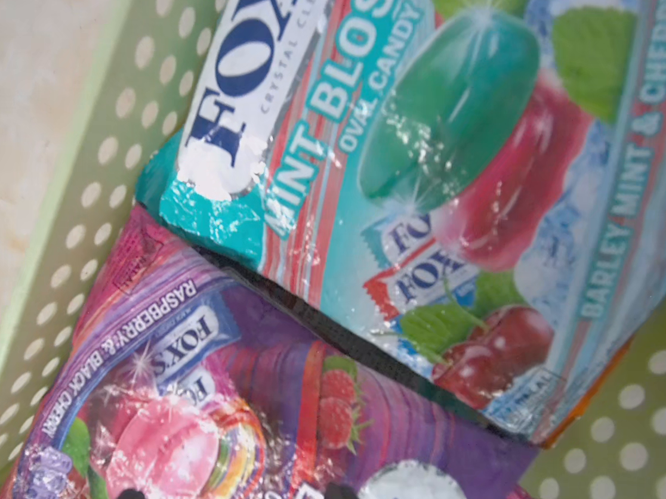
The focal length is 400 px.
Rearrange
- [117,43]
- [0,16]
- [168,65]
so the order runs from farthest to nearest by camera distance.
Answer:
[0,16]
[168,65]
[117,43]

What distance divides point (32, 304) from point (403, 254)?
4.77 inches

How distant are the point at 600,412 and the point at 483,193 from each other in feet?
0.36

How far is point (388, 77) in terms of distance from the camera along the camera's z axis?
12.0 centimetres

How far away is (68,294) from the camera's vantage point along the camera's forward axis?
12.9cm

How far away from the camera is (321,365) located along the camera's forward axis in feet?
0.42

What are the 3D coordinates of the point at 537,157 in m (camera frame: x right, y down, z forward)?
(0.050, -0.022, 0.120)

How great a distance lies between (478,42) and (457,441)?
0.345 feet

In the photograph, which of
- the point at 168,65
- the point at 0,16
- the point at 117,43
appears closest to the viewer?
the point at 117,43

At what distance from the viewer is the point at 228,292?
130 millimetres

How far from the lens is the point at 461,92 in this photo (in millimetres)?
119

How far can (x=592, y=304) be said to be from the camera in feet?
0.41

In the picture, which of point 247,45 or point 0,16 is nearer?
point 247,45

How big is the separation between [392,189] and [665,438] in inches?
4.71

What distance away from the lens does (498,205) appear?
0.401 feet

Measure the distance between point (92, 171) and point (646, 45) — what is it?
0.15 meters

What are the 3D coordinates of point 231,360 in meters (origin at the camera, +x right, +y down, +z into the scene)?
(-0.032, 0.033, 0.121)

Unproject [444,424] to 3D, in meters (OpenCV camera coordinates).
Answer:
(0.032, 0.051, 0.133)

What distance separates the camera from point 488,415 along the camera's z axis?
137 millimetres

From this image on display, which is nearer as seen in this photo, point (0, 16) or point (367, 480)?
point (367, 480)

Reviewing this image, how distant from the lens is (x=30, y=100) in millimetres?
185

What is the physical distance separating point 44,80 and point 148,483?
0.629ft
